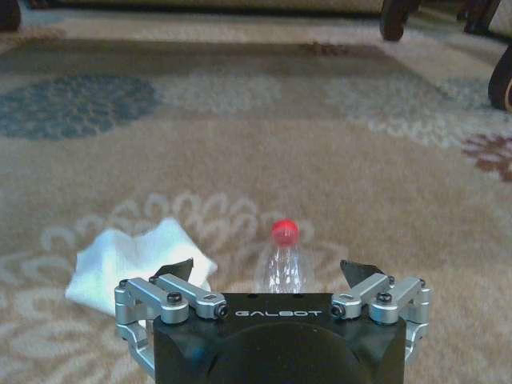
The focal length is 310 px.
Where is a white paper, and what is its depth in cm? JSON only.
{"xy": [132, 258], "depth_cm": 35.4}
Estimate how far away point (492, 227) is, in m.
0.439
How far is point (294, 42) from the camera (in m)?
1.231
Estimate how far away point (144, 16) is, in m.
1.523
